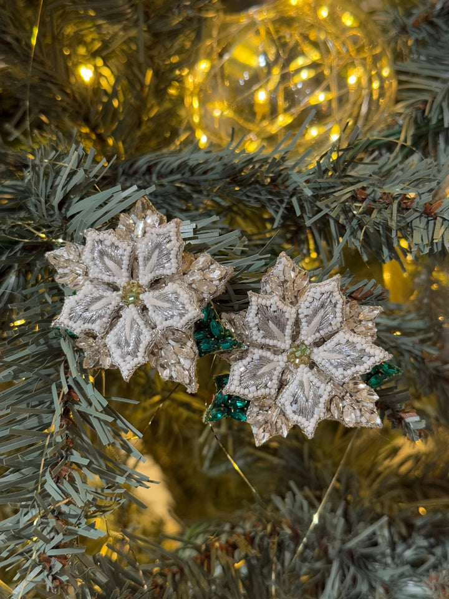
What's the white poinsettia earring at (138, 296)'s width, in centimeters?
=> 4.8 cm.
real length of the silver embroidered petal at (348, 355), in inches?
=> 0.8 in.
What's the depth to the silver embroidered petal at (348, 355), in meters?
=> 0.195 m.
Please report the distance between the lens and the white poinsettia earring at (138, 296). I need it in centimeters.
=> 19.5 cm.
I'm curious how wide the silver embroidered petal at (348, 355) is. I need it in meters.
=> 0.013 m.
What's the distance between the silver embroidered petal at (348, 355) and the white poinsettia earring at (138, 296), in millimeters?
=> 58 mm.
